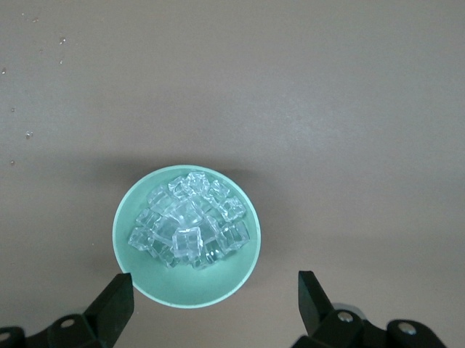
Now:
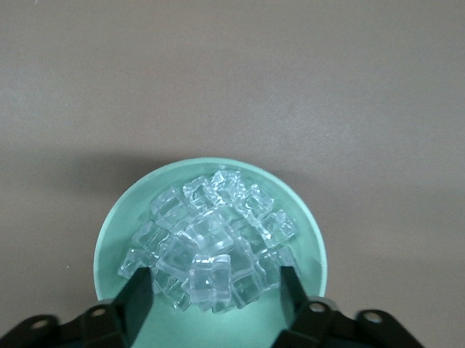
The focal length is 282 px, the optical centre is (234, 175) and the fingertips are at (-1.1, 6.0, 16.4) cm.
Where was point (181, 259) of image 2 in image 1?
[169, 232]
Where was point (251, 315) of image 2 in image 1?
[219, 268]
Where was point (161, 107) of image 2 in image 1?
[151, 129]
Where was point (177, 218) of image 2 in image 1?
[165, 205]
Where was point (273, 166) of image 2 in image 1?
[231, 166]
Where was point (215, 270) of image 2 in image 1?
[190, 235]
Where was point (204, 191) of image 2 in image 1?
[181, 186]
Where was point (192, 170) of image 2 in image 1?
[173, 172]
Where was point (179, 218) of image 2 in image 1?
[166, 205]
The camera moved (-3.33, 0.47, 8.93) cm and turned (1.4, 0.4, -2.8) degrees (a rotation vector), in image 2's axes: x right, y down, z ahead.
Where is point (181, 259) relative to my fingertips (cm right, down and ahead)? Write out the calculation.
Same point in image 1: (169, 232)
Lens distortion: small
Corrected for the turn = (169, 232) rotated by (-1.4, -0.4, 2.8) degrees = (164, 236)
Shift in y = 236 − 259 = -23 px
Pixels from centre = 236 − 175 = 61 px
Depth = (focal length × move down − pixels from centre × move ahead) ÷ shift = (282 × 0.47 − 61 × 8.93) ÷ (-23) = (132.54 − 544.73) ÷ (-23) = -412.19 ÷ (-23) = 17.9 cm
Right of the camera = (x − centre x) × depth ÷ focal length = (181 − 234) × 17.9 ÷ 282 = -3.4 cm
Down from the camera = (y − centre y) × depth ÷ focal length = (259 − 175) × 17.9 ÷ 282 = 5.3 cm
Offset = (right, down, depth) − fingertips = (-3.4, 5.3, 17.9) − (-1.1, 6.0, 16.4) = (-2.3, -0.7, 1.5) cm
Would closing now pinch that exact spot? no
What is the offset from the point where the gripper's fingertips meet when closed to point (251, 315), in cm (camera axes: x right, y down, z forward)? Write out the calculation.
Same point in image 1: (219, 268)
Lens distortion: small
Corrected for the turn = (219, 268) rotated by (-1.4, -0.4, 2.8) degrees = (212, 275)
Shift in y = 275 − 315 = -40 px
Pixels from centre = 275 − 175 = 100 px
Depth = (focal length × move down − pixels from centre × move ahead) ÷ shift = (282 × 0.47 − 100 × 8.93) ÷ (-40) = (132.54 − 893) ÷ (-40) = -760.46 ÷ (-40) = 19.0 cm
Right of the camera = (x − centre x) × depth ÷ focal length = (251 − 234) × 19.0 ÷ 282 = 1.1 cm
Down from the camera = (y − centre y) × depth ÷ focal length = (315 − 175) × 19.0 ÷ 282 = 9.4 cm
Offset = (right, down, depth) − fingertips = (1.1, 9.4, 19.0) − (-1.1, 6.0, 16.4) = (2.2, 3.4, 2.6) cm
Would closing now pinch that exact spot? no
